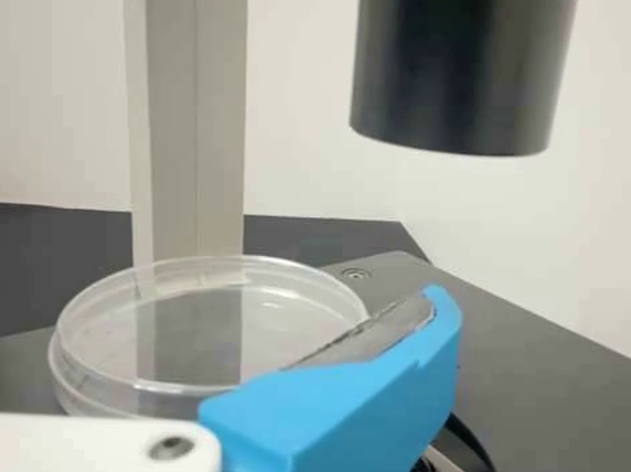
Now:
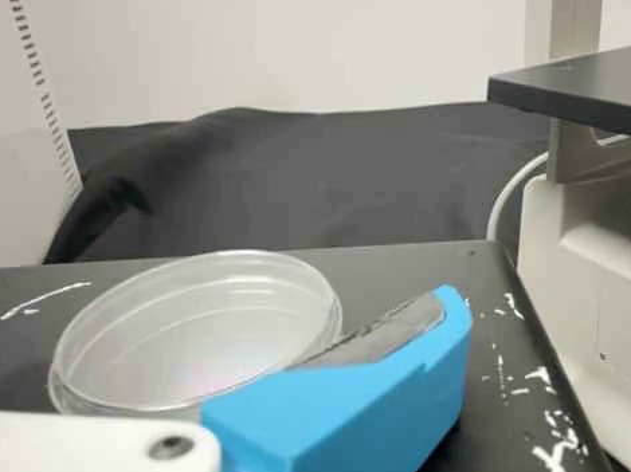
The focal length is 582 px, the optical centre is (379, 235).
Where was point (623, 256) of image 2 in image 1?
out of view
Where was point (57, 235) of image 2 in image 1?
out of view
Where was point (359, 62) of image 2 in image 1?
[52, 121]
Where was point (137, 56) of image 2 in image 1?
out of view
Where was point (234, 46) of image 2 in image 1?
out of view
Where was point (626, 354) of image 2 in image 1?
out of view
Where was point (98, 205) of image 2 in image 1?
out of view
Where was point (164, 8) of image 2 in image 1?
out of view
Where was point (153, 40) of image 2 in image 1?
out of view
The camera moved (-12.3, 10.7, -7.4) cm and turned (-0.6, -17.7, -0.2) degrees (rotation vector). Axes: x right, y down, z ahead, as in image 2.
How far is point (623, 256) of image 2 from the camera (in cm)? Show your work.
Same point in image 1: out of view, so can't triangulate
Estimated depth ≈ 26.9 cm
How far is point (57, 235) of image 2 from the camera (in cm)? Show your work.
Same point in image 1: out of view, so can't triangulate
Estimated depth ≈ 51.9 cm
